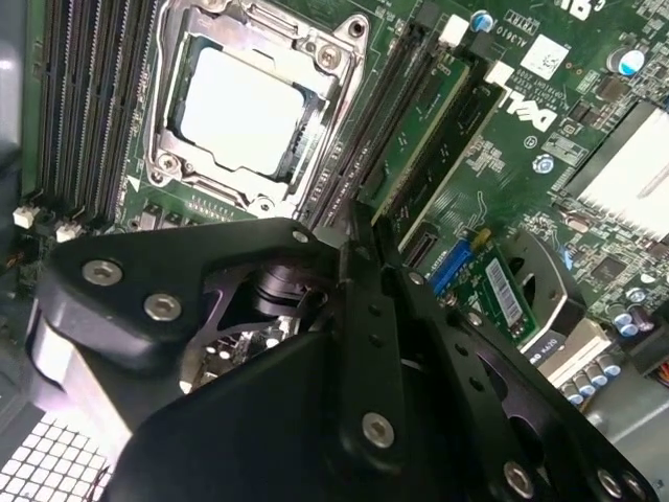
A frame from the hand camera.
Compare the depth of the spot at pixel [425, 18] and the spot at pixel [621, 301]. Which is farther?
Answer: spot at pixel [621, 301]
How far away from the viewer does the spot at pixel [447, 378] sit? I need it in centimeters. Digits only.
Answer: 8.4
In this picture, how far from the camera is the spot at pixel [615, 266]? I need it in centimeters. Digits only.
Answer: 19.4
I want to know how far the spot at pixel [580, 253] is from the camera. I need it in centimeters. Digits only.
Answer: 19.2
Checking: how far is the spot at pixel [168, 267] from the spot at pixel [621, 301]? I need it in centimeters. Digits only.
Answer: 21.7
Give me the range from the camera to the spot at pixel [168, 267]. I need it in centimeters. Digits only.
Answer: 8.0
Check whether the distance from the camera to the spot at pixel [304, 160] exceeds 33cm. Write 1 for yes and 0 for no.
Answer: 0
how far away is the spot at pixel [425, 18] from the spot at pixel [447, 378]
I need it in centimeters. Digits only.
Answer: 11.2
